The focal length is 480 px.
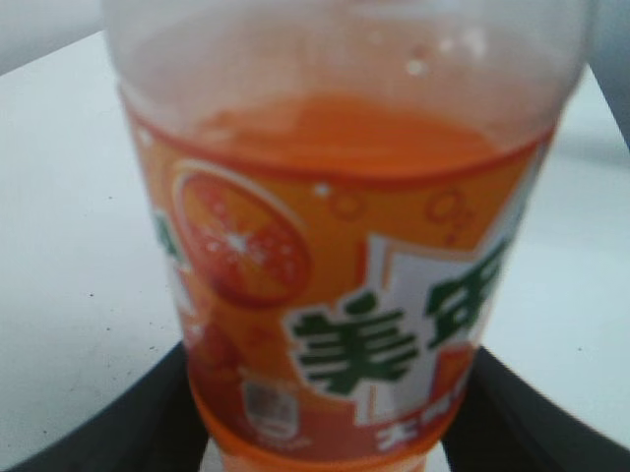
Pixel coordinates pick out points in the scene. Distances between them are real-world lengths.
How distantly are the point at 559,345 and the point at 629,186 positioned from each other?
0.166m

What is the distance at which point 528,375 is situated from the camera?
8.50 inches

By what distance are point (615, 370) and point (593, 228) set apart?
105 millimetres

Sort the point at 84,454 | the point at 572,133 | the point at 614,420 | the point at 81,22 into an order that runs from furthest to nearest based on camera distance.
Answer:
the point at 81,22, the point at 572,133, the point at 614,420, the point at 84,454

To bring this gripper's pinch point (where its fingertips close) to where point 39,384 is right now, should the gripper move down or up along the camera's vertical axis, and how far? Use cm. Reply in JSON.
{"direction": "down", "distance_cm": 3.3}

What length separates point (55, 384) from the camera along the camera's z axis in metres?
0.204

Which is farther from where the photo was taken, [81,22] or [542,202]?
[81,22]

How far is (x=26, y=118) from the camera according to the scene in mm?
370

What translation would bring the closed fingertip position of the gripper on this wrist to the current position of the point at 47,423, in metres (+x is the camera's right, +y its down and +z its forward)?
(-0.107, 0.044, 0.071)

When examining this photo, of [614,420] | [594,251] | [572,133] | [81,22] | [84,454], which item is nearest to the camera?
[84,454]

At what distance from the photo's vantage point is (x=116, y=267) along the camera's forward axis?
0.256 m

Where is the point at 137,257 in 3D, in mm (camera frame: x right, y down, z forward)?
(-96, 20, 263)

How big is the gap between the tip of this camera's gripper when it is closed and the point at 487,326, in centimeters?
14.1

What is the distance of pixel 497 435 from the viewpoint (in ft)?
0.269

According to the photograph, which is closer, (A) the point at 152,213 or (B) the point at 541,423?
(B) the point at 541,423

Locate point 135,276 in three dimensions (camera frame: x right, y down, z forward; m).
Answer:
(-0.093, 0.029, 0.252)

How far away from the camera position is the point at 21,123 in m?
0.365

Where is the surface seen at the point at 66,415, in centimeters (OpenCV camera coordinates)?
(-9.9, 7.8, 19.4)

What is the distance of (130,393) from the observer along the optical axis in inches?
3.47

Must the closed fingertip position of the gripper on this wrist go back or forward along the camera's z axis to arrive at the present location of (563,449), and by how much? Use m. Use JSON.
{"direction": "back", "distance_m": 0.050}

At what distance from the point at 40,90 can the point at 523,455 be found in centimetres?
44.6

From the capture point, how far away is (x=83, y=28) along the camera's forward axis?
0.501 metres

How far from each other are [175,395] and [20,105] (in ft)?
1.247

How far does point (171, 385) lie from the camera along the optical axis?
9.1 cm

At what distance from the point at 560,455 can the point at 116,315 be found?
0.209 meters

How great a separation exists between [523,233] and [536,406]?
22.7 centimetres
